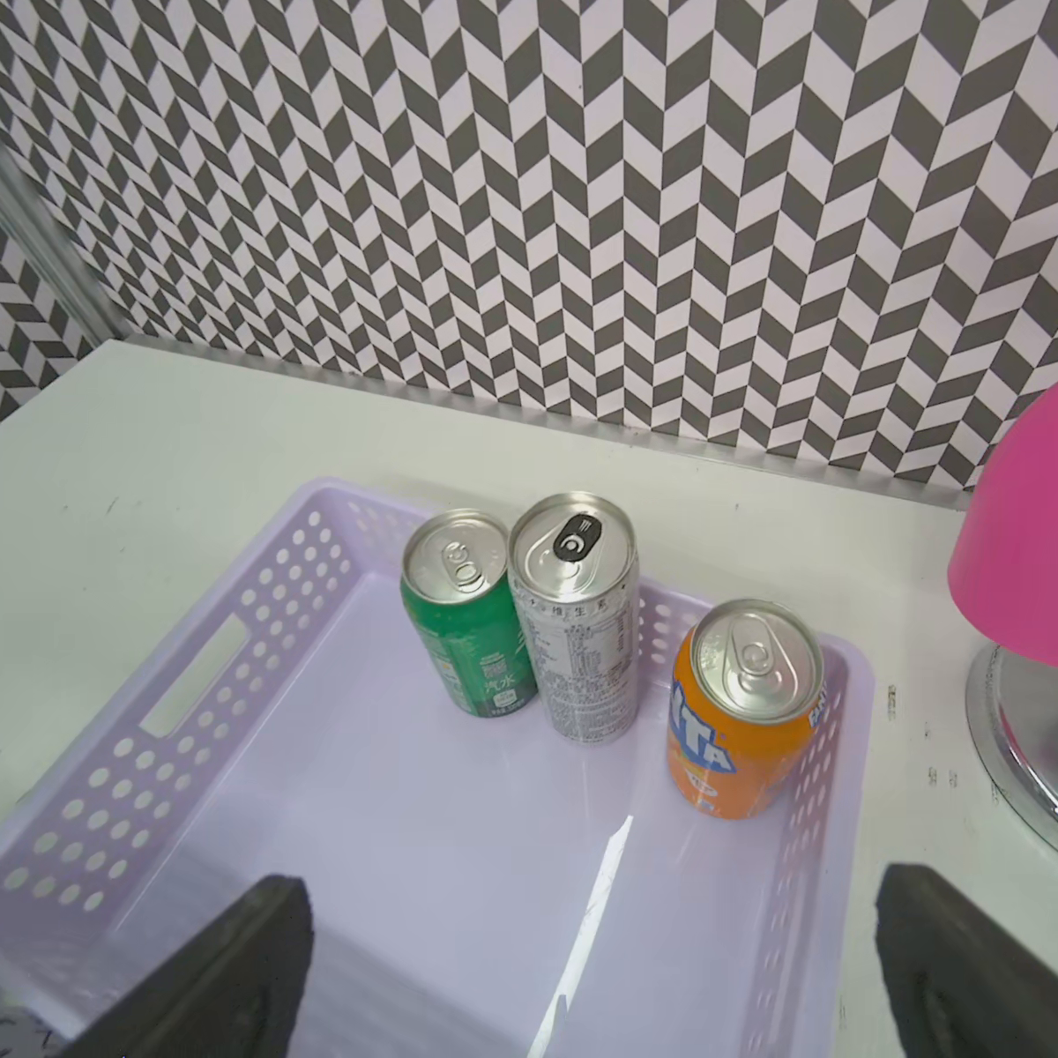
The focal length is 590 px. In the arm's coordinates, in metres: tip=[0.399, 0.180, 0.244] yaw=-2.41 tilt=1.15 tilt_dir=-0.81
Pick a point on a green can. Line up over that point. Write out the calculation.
Green can: pixel (455, 589)
Where the gripper would land: (597, 1010)
Offset right in the picture ≈ -0.059 m
Offset up in the picture ≈ 0.141 m
Picture right, in the arm's axes = (cos(yaw), sin(yaw)) = (cos(-2.41), sin(-2.41)) = (-0.744, -0.668)
Picture up, in the arm's axes = (-sin(yaw), cos(yaw)) = (0.668, -0.744)
Move = offset right · picture right + offset up · picture up = -0.059 · (-0.744, -0.668) + 0.141 · (0.668, -0.744) = (0.138, -0.065) m
Goal = tip + move = (0.399, 0.180) + (0.138, -0.065) = (0.537, 0.115) m
Length of the move = √(0.138² + (-0.065)²) = 0.153 m
Lined up to begin with (within 0.02 m)? 0.153 ≥ 0.02, so no
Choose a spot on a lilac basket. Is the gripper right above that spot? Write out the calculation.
Lilac basket: pixel (538, 912)
Where the gripper would land: (597, 1010)
Offset right in the picture ≈ -0.028 m
Offset up in the picture ≈ 0.037 m
Picture right, in the arm's axes = (cos(yaw), sin(yaw)) = (cos(-2.41), sin(-2.41)) = (-0.744, -0.668)
Picture up, in the arm's axes = (-sin(yaw), cos(yaw)) = (0.668, -0.744)
Move = offset right · picture right + offset up · picture up = -0.028 · (-0.744, -0.668) + 0.037 · (0.668, -0.744) = (0.046, -0.009) m
Goal = tip + move = (0.399, 0.180) + (0.046, -0.009) = (0.445, 0.171) m
Length of the move = √(0.046² + (-0.009)²) = 0.047 m
Lined up (within 0.02 m)? 0.047 ≥ 0.02, so no
